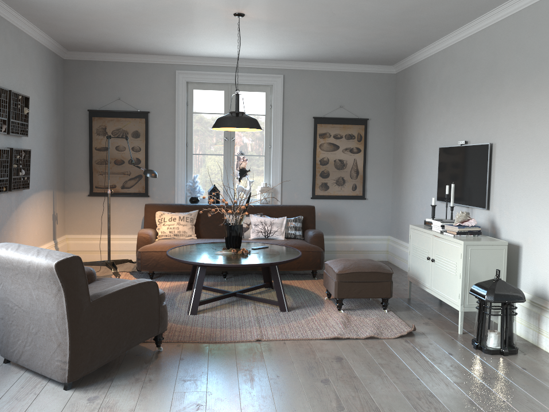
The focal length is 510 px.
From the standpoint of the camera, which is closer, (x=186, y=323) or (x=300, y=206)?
(x=186, y=323)

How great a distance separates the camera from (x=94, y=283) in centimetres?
375

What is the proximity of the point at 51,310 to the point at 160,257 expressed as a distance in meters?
2.63

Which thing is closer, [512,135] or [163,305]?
[163,305]

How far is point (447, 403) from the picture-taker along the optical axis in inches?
114

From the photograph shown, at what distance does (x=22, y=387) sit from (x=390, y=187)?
17.8 ft

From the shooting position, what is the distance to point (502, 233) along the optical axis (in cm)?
441

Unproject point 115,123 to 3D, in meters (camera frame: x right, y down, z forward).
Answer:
(-2.09, -1.09, 6.70)

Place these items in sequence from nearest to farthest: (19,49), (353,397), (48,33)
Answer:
1. (353,397)
2. (19,49)
3. (48,33)

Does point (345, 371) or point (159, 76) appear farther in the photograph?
point (159, 76)

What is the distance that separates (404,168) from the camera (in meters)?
6.74

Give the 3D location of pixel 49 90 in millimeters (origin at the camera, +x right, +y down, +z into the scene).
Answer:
(-2676, -1366, 6053)

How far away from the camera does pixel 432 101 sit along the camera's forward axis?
5.89 m

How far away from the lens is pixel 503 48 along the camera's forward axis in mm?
4417

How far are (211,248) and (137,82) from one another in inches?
113

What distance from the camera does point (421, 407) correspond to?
9.35 feet

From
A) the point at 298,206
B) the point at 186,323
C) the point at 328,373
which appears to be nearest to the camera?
the point at 328,373

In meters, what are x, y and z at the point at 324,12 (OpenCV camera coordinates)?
(0.46, -1.77, 4.65)

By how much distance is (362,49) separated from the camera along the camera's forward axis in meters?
6.05

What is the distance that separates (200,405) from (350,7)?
348 centimetres

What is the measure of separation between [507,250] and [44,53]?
534 cm

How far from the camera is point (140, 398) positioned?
290 centimetres

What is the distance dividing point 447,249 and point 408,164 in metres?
2.47
